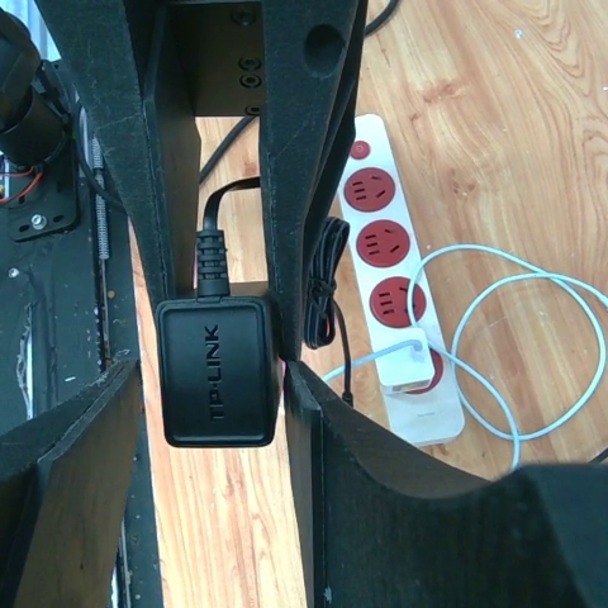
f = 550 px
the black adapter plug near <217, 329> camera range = 12.4 centimetres
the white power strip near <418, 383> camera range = 33.0 centimetres
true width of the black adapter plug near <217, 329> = 2.8 centimetres
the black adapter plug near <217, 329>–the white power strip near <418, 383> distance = 24.0 centimetres
